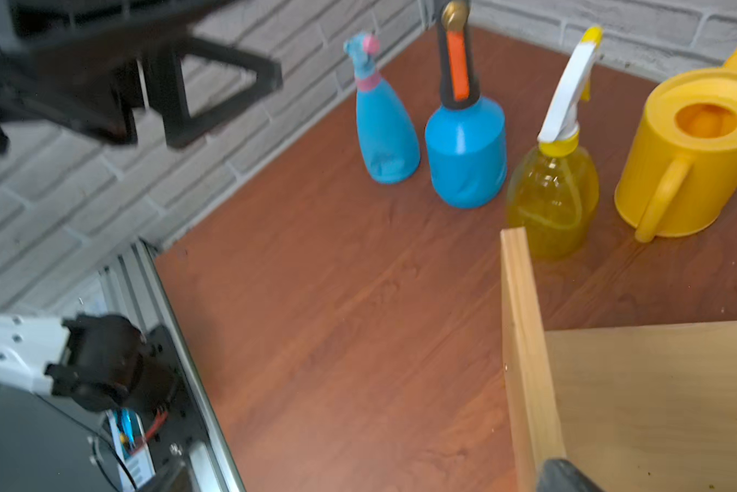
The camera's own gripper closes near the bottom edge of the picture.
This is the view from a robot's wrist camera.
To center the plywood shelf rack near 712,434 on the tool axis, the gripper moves 9.3 in right and 4.6 in down.
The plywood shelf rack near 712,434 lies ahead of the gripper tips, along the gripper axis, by 4.7 in.
